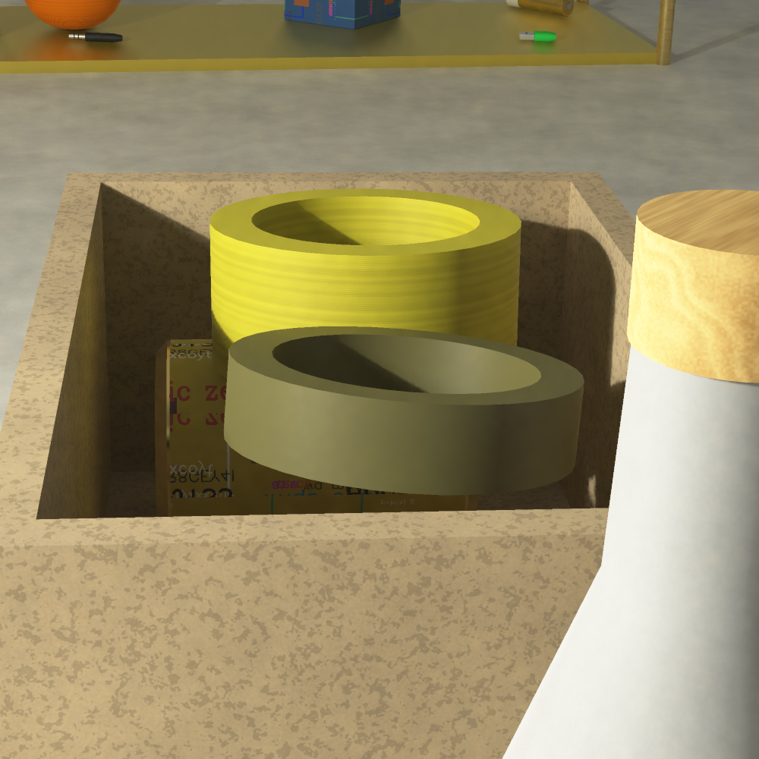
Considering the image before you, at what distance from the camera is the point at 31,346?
0.490 meters

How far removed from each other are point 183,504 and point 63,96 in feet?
2.471

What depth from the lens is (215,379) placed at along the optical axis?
0.597 meters

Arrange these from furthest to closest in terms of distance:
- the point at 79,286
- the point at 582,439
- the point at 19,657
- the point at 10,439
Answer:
the point at 582,439 → the point at 79,286 → the point at 10,439 → the point at 19,657

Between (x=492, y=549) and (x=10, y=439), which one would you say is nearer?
(x=492, y=549)

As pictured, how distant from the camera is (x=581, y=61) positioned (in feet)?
4.692

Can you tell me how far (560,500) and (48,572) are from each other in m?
0.324

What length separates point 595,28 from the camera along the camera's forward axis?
1530mm

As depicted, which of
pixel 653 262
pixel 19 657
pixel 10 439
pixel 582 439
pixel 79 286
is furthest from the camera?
pixel 582 439

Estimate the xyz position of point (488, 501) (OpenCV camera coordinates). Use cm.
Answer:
(4.2, 4.6, 67.3)

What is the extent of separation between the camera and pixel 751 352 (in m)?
0.224

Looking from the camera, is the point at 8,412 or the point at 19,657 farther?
the point at 8,412

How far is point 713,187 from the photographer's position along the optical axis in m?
1.103

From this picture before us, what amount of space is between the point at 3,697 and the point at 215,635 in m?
0.049

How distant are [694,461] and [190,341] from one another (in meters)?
0.401

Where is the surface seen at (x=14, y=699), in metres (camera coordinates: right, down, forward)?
(-0.082, 0.071, 0.394)

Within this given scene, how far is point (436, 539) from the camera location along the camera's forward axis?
0.389 metres

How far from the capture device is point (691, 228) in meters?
0.229

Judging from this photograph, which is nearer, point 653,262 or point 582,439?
point 653,262

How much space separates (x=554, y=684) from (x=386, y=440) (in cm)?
19.7

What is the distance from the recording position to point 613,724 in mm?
245

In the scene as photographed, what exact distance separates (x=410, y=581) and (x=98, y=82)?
1002 mm

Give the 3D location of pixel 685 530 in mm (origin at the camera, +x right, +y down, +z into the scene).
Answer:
(41, 20, 235)
